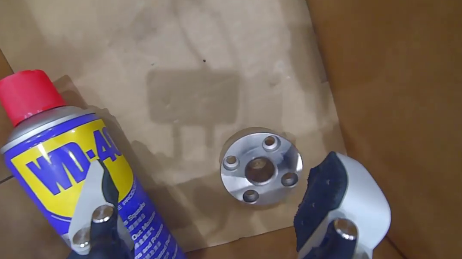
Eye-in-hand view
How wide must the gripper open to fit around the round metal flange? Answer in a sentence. The round metal flange is approximately 0.056 m in width.
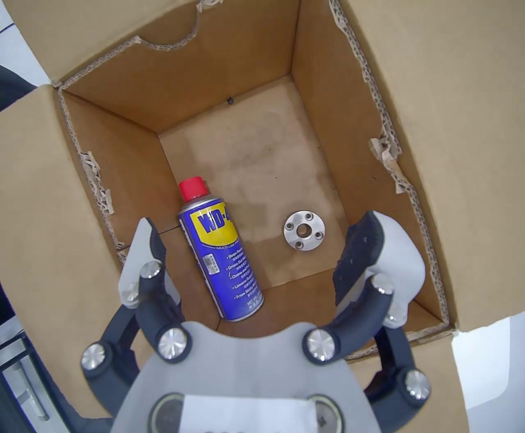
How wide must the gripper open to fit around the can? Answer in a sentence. The can is approximately 0.062 m in width.
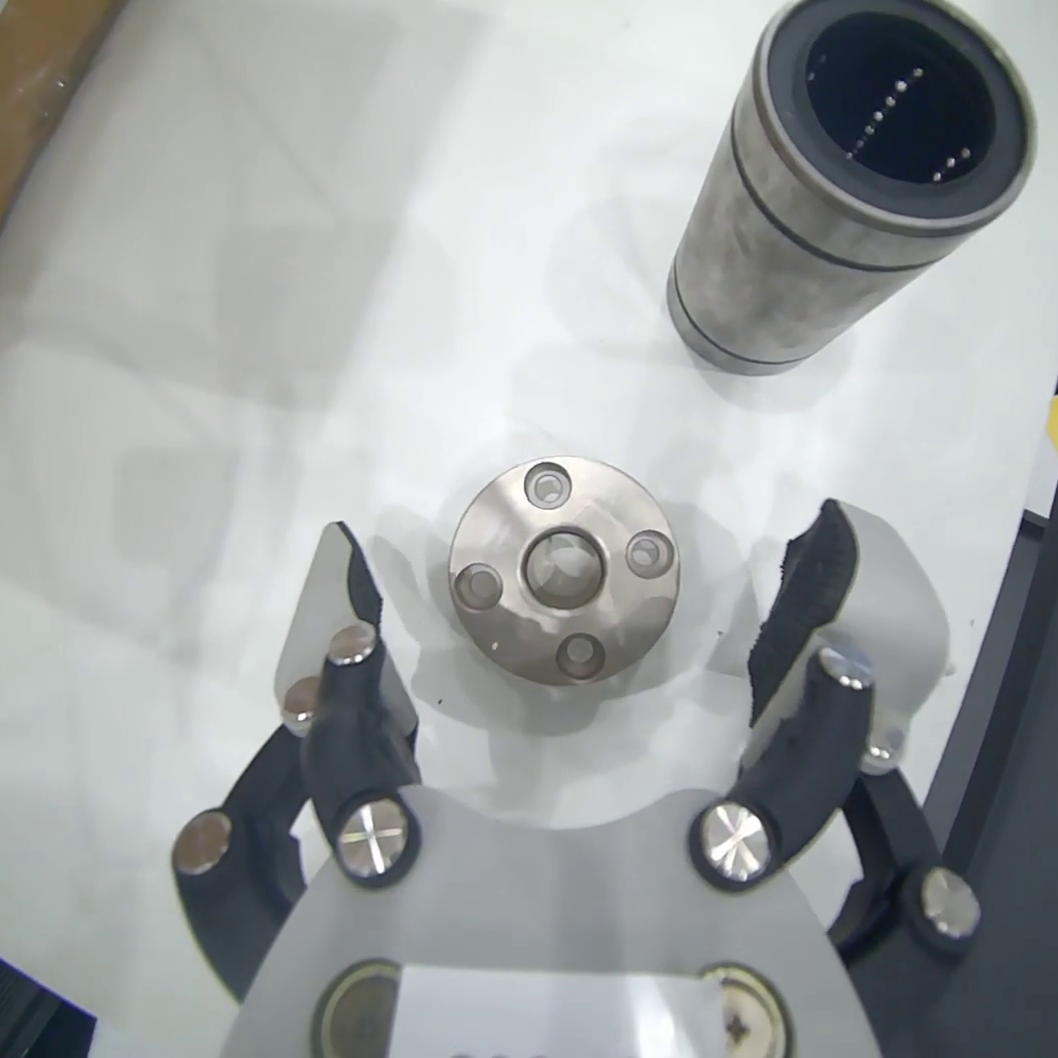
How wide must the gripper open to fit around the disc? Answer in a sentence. The disc is approximately 0.056 m in width.
